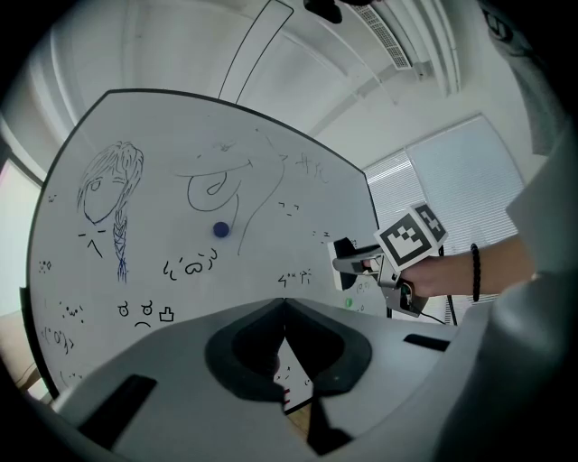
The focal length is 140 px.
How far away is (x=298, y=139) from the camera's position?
0.447 m

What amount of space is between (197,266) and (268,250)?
142 millimetres

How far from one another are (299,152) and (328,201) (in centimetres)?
19.4

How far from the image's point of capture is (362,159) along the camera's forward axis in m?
1.782

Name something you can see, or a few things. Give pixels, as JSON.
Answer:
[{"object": "louvred vent strip", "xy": [388, 37]}]

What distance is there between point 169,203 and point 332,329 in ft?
0.967

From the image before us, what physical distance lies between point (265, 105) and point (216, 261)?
248.3cm

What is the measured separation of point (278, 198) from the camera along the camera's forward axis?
1.098ft

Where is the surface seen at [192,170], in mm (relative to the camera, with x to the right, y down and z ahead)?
(-195, -123, 233)

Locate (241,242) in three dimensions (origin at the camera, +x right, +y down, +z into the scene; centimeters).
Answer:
(-9.2, 2.3, 26.0)

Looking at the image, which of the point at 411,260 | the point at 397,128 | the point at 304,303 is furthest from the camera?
the point at 397,128

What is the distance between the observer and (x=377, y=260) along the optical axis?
18.5 centimetres

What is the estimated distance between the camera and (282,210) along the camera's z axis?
1.087ft

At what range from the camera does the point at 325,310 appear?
0.082 meters

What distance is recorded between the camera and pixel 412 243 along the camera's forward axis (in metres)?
0.135

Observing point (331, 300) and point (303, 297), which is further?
point (331, 300)

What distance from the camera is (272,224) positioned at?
0.307 m

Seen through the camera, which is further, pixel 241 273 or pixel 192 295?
pixel 241 273
